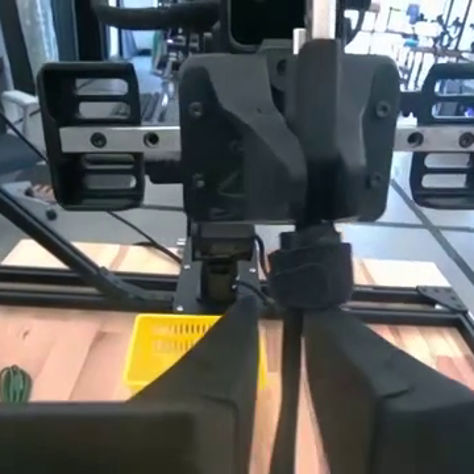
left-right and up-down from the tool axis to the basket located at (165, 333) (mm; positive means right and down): -106, 239
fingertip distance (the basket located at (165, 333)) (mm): 442
